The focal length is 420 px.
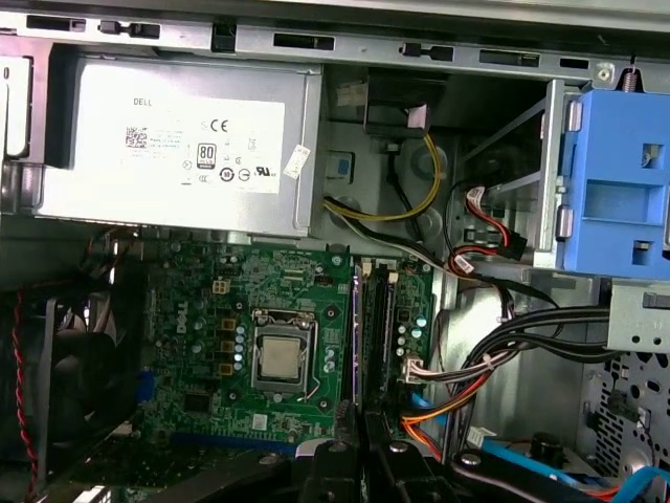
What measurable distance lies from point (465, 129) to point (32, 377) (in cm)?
31.9

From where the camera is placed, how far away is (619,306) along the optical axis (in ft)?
0.619

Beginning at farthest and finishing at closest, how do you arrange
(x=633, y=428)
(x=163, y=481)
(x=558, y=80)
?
(x=633, y=428), (x=163, y=481), (x=558, y=80)

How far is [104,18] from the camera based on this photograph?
0.183 meters

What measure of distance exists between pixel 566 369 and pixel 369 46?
31.8 cm

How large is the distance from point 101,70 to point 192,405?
0.837 feet

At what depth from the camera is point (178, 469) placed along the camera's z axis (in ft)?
0.951

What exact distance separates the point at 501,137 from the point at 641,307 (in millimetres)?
125

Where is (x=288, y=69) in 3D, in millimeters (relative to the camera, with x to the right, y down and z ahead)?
(-22, -87, 192)

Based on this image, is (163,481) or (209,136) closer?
(209,136)

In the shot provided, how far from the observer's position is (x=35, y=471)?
0.200 metres

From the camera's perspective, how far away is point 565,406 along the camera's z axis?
356 mm

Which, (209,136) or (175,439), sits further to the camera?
(175,439)

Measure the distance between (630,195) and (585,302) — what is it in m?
0.132

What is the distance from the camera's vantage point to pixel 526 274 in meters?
0.201

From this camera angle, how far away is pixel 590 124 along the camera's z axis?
0.590 ft

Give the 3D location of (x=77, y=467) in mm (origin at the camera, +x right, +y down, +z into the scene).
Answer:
(-176, 145, 280)

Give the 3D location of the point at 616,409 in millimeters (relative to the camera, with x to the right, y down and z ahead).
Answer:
(222, 121, 323)

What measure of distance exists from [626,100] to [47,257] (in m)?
0.294

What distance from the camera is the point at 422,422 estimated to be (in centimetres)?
31.4

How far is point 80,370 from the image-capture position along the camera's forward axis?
0.742 feet

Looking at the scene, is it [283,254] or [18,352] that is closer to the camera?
[18,352]

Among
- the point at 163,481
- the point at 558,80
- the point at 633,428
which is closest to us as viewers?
the point at 558,80
